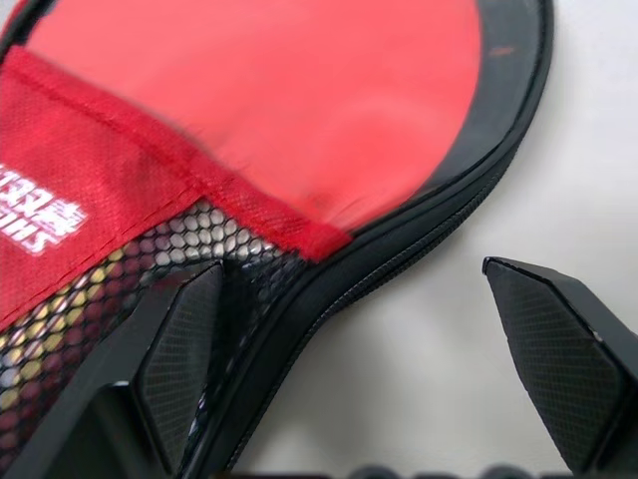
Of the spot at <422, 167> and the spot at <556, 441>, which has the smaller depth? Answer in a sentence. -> Of the spot at <422, 167> and the spot at <556, 441>, the lower depth value goes to the spot at <556, 441>.
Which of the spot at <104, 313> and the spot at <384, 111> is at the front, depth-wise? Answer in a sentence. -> Between the spot at <104, 313> and the spot at <384, 111>, the lens is nearest to the spot at <104, 313>.
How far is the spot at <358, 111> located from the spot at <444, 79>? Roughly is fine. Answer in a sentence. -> A straight line from the spot at <358, 111> to the spot at <444, 79> would be 3cm long.
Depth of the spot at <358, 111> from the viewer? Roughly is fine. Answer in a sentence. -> In camera coordinates, the spot at <358, 111> has a depth of 12cm.
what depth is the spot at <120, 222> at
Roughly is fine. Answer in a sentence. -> Judging by eye, the spot at <120, 222> is 11cm from the camera.
